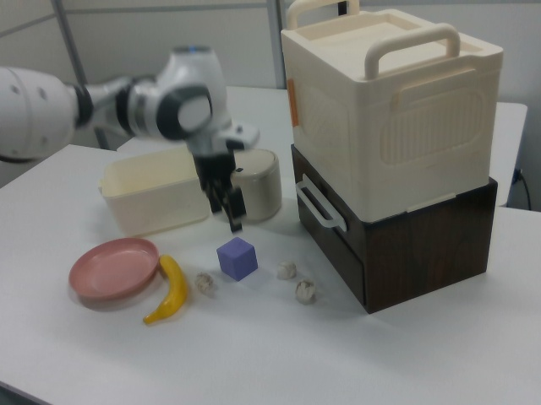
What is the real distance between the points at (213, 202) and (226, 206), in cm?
9.3
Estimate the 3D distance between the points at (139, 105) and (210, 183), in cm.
23.7
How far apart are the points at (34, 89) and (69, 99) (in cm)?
5.0
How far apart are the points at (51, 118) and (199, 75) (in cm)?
27.9
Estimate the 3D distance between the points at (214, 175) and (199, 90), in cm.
17.5
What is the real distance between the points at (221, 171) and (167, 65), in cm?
20.9
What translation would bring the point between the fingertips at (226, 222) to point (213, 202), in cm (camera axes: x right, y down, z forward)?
-2.9, -3.8, 1.8
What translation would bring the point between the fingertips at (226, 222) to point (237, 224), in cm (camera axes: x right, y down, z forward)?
2.5, 0.3, -5.5
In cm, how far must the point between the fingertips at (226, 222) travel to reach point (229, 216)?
7.1
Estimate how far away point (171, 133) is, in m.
0.781
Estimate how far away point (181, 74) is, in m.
0.790
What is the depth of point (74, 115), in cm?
63.5
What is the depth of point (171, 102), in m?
0.763
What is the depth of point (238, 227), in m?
0.961
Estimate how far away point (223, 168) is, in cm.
91.4
